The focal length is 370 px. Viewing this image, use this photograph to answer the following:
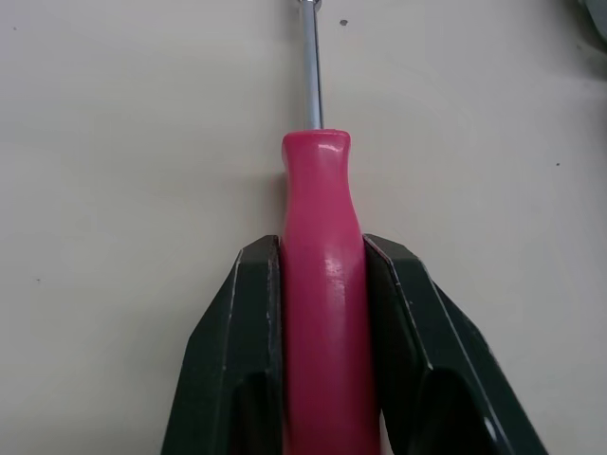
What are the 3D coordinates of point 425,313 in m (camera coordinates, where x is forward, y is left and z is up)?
(0.063, -0.021, -0.015)

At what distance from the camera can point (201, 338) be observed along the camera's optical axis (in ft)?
0.20

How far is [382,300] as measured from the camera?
0.07 m

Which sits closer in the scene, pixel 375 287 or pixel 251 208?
pixel 375 287

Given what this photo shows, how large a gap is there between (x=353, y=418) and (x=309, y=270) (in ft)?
0.10

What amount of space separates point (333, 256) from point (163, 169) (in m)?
0.07

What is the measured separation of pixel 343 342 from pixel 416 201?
0.06 m

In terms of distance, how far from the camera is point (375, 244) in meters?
0.09

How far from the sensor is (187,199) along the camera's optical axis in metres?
0.11

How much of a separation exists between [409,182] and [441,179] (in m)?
0.01

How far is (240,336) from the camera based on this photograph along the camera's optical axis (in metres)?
0.06

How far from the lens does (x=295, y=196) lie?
0.306ft

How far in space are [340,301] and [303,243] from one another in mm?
16

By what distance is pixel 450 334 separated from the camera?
0.06m

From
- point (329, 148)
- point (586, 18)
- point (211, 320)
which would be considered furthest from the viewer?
point (586, 18)

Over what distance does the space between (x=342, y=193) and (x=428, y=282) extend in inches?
1.31

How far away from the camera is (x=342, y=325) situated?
0.07 metres

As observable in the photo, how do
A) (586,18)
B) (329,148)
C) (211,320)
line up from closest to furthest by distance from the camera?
(211,320), (329,148), (586,18)

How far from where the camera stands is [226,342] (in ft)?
0.20

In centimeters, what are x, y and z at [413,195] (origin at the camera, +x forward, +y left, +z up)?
(11.7, -3.4, 1.0)

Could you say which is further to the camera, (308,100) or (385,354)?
(308,100)

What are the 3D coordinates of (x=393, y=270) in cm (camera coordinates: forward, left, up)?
(7.2, -1.7, -0.8)
